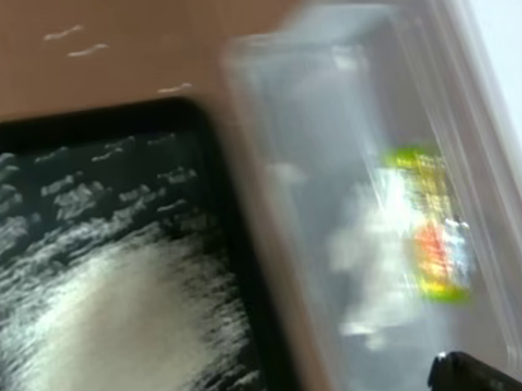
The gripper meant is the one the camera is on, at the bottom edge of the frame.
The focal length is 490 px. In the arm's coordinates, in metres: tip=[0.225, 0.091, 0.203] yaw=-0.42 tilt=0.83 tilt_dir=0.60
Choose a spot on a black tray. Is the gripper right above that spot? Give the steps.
Black tray: pixel (57, 147)
Going straight down, the gripper lands at: (20, 340)
Offset right in the image ≈ 0.011 m
Offset up in the image ≈ 0.117 m
Image right, in the arm's axes = (cos(yaw), sin(yaw)) = (cos(-0.42), sin(-0.42)) = (0.913, -0.408)
Image up, in the arm's axes = (-sin(yaw), cos(yaw)) = (0.408, 0.913)
Move = offset right × image right + offset up × image up = 0.011 × (0.913, -0.408) + 0.117 × (0.408, 0.913) = (0.058, 0.102) m
New position = tip + move = (0.225, 0.091) + (0.058, 0.102) = (0.283, 0.193) m
Distance to move = √(0.058² + 0.102²) = 0.117 m
Lined up (within 0.02 m)? 0.117 ≥ 0.02, so no
